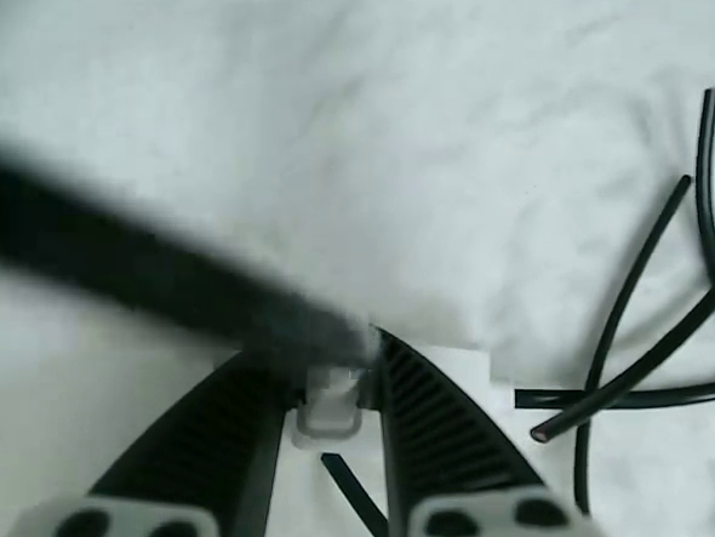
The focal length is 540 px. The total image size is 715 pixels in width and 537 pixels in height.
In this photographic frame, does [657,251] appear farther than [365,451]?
Yes

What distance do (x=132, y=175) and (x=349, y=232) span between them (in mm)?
66

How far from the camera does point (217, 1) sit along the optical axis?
17.8cm

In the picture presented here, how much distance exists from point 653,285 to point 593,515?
69 mm

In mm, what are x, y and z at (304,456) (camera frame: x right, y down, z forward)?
(-14, 51, 148)

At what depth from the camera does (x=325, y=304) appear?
6.22 inches

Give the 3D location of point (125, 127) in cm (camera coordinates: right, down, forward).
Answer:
(-7.0, -4.2, 16.6)

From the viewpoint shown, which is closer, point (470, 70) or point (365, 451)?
point (365, 451)

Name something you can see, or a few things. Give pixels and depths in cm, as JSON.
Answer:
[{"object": "small white plug", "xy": [326, 413], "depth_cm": 12.7}]

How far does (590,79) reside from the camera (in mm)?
179

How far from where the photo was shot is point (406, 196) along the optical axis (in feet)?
0.547

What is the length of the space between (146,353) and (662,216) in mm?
157

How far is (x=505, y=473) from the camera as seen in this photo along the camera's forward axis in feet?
0.284

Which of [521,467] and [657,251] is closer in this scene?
[521,467]

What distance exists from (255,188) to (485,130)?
0.074 meters

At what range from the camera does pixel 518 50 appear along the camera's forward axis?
18.0 cm

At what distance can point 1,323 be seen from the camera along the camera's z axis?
0.152 meters

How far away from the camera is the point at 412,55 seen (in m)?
0.178
